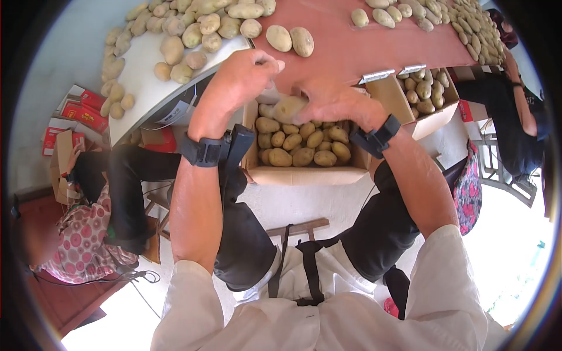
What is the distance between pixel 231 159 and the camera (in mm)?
242

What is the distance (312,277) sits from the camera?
35.6 centimetres

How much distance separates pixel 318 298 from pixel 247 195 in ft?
1.914

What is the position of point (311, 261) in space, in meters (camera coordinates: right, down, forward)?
(0.072, 0.199, 0.392)

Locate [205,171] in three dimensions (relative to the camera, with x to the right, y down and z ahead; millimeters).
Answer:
(-94, -8, 209)

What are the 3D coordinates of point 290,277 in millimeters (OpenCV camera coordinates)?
(22, 231, 369)

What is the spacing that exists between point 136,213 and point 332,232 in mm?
869

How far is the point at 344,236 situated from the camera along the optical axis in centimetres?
42.4

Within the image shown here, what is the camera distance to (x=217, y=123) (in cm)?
18.4

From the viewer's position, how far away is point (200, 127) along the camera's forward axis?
0.177 m

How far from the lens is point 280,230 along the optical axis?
78.1 cm

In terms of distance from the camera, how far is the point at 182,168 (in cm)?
19.8

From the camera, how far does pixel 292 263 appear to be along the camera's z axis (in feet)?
1.403

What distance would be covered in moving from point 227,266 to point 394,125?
15.76 inches

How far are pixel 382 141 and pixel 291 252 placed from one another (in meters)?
0.358

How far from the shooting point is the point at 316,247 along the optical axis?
444 mm

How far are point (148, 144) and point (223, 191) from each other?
0.557 metres
